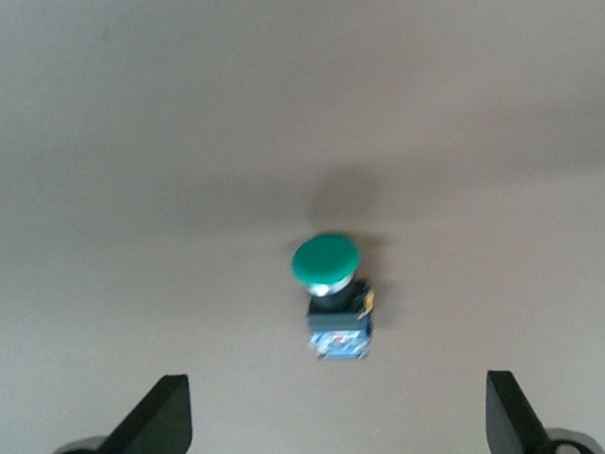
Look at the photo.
Question: need width of the green button
Give it in centimetres. Round it.
Answer: 4 cm

Question: Depth estimate for the green button, please. Give it in centimetres. Round it.
Answer: 28 cm

